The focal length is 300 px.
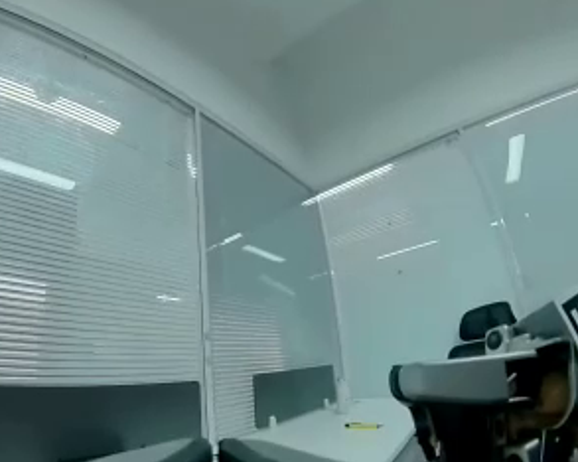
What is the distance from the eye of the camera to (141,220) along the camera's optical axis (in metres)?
0.974

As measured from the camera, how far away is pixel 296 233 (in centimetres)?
194.3

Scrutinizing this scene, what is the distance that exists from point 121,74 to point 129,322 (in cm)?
109.2

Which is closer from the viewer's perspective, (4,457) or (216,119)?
(4,457)

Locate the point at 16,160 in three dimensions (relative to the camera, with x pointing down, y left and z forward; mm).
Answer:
(-246, 768, 648)

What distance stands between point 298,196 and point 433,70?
4.621 ft

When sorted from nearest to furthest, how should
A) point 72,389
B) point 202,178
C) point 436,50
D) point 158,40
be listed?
1. point 72,389
2. point 202,178
3. point 158,40
4. point 436,50

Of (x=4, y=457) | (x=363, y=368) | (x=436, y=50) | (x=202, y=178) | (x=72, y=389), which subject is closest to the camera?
(x=4, y=457)

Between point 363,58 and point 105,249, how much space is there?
2.566 m

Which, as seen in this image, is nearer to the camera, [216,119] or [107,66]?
[107,66]

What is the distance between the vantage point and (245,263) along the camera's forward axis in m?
1.381

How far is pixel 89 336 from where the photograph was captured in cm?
66.5

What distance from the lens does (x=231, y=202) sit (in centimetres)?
146.6

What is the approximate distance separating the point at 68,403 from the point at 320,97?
2.752 m

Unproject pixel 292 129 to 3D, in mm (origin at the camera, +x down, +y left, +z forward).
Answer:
(-861, -50, 2564)

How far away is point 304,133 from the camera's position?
2.608 meters

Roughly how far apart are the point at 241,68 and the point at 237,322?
77.09 inches

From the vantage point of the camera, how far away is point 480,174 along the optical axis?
6.073 ft

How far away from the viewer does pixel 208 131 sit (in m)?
1.532

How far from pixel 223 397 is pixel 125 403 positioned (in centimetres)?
42.5

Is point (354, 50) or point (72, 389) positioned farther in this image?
point (354, 50)

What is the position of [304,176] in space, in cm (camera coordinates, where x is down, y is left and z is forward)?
(-42.0, -12.6, 236.9)

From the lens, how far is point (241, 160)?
1703 mm
